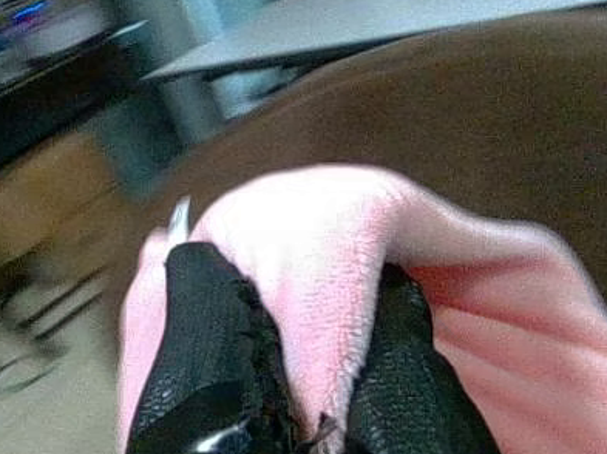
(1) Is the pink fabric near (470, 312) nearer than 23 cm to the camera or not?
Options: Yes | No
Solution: Yes
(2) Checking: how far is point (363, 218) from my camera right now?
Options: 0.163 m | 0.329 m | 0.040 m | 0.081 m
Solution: 0.081 m
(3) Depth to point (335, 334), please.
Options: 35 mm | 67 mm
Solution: 67 mm
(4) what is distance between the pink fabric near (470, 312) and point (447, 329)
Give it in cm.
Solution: 0.6 cm
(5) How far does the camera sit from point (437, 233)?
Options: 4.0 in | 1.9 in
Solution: 4.0 in
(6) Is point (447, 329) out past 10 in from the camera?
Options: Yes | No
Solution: No
